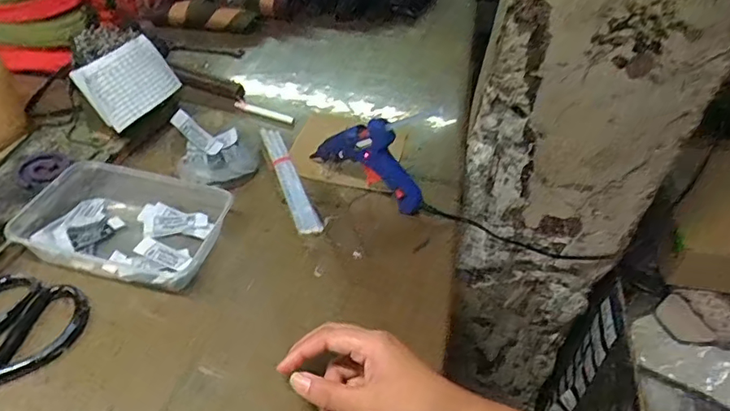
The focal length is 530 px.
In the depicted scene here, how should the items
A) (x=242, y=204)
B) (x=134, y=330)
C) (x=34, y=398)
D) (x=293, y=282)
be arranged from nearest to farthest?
(x=34, y=398)
(x=134, y=330)
(x=293, y=282)
(x=242, y=204)

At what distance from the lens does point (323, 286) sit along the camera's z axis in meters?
0.50

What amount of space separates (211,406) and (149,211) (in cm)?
22.5

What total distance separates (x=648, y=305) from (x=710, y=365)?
0.11 meters

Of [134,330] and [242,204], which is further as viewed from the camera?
[242,204]

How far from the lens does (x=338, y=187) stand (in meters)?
0.61

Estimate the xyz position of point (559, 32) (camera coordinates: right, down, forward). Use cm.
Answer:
(17.7, -15.7, 48.4)

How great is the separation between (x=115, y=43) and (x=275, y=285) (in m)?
0.33

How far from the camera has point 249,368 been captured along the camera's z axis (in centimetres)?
43.2

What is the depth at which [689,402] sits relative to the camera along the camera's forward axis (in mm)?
724

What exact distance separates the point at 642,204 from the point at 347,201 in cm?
32.7

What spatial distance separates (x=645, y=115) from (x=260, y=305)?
41.3 centimetres

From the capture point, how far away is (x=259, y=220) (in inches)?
22.18

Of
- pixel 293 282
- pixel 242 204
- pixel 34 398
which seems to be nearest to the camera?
pixel 34 398

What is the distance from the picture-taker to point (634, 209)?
0.59 metres

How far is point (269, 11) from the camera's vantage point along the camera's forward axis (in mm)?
953

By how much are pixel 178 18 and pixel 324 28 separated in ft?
0.82

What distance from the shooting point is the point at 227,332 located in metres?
0.45

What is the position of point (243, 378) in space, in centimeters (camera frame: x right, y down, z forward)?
(-9.7, 13.8, 42.5)

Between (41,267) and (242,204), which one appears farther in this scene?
(242,204)

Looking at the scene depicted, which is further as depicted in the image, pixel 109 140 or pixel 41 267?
pixel 109 140

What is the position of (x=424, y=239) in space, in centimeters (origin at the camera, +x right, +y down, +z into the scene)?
(6.3, 3.6, 56.2)

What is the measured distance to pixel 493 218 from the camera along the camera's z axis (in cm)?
65.6
